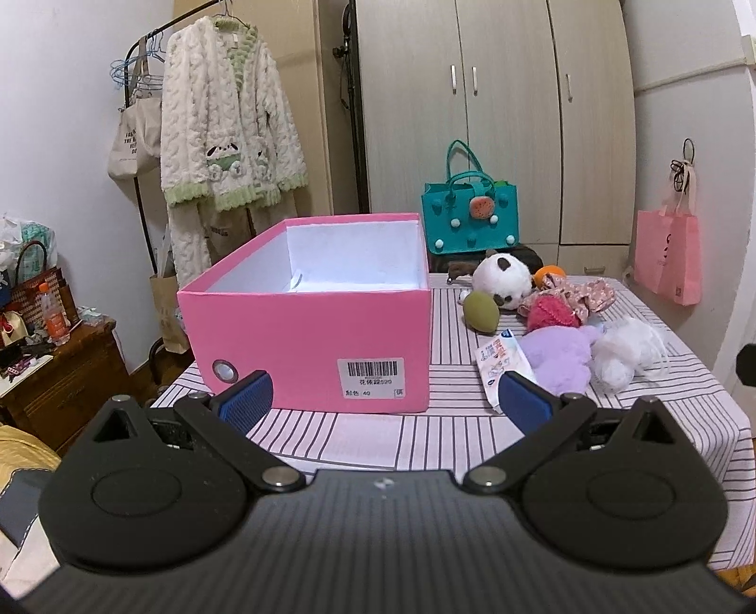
If a person carried the olive ball to the open pink box at (x=312, y=330), would they be moving it farther from the camera or closer to the camera? Closer.
Determine if the tissue packet sits right or left of the open pink box at (x=312, y=330) in the picture. Right.
quick depth q: does the panda plush at (x=503, y=278) need to go farther from the cam or closer to the cam to get to the open pink box at (x=312, y=330)? Closer.
Toward the open pink box at (x=312, y=330): must the olive ball shift left or right in the frame? Left.
Is the width of the olive ball too great for fingers that open to 3.2 centimeters? Yes.
Which side of the image would the lilac plush at (x=560, y=352) move toward on its way to the open pink box at (x=312, y=330), the left or the right? Left.
